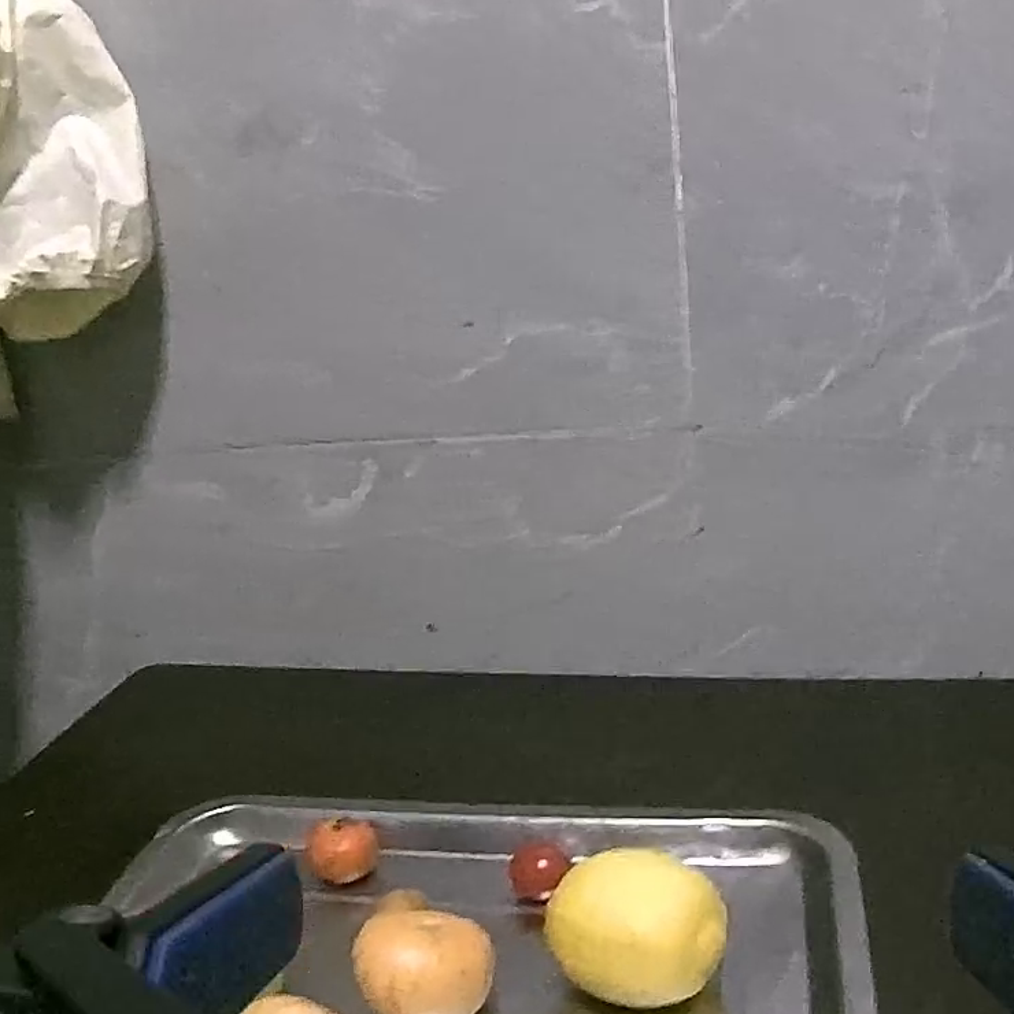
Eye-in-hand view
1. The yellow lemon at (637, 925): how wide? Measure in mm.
Approximately 58 millimeters.
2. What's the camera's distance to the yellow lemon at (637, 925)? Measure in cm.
Approximately 30 centimeters.
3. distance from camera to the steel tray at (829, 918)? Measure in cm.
Approximately 34 centimeters.
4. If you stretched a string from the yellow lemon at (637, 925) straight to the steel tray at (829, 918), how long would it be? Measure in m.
Approximately 0.08 meters.
